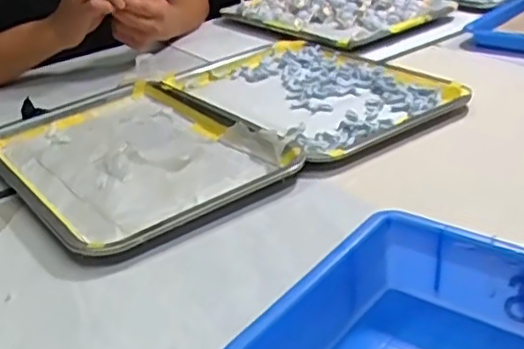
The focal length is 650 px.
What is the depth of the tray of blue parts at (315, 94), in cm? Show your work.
Endpoints: (162, 81), (470, 98)
Actual size ≈ 40.8 cm
Size in pixels = sqrt((470 - 162)^2 + (98 - 81)^2) = 308 px
Depth = focal length * actual size / size in pixels = 650 * 40.8 / 308 = 86.1 cm
